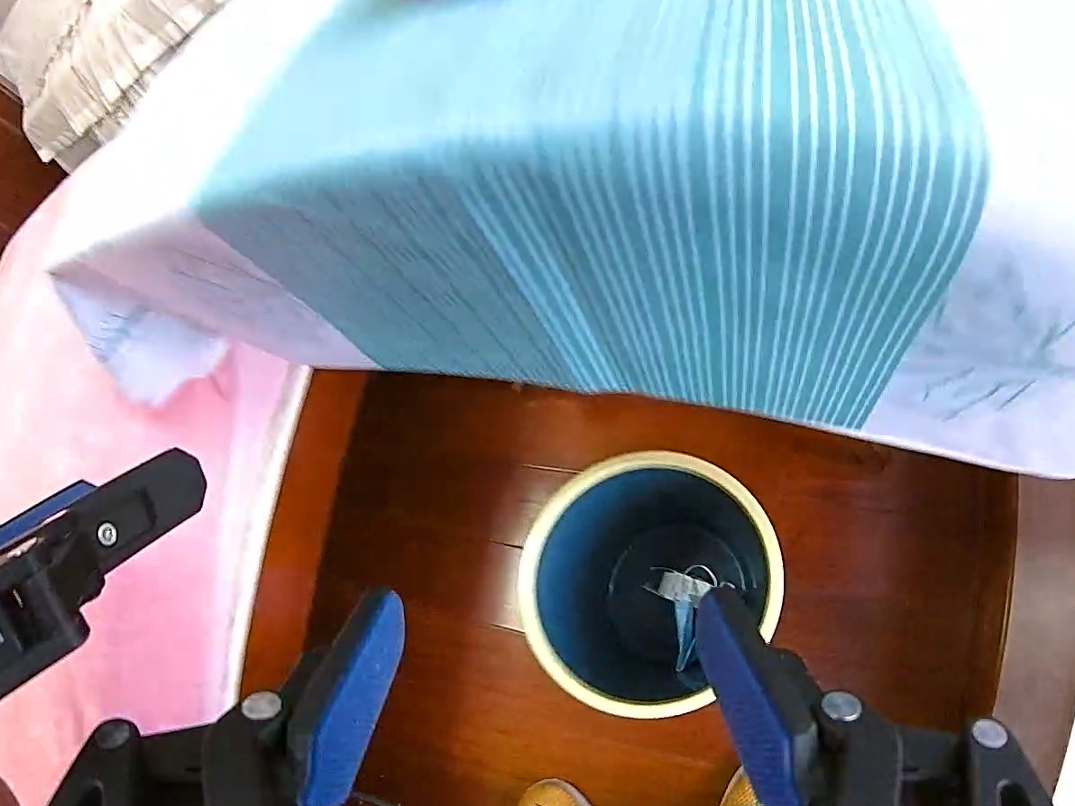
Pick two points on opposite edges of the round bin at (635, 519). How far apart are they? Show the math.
Physical size ≈ 23.7 cm
Edges: (555, 682), (739, 482)
Size in pixels = √((739 - 555)² + (682 - 482)²) = 272 px
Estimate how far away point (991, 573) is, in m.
0.523
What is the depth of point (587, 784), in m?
0.653
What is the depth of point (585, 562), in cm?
62.2
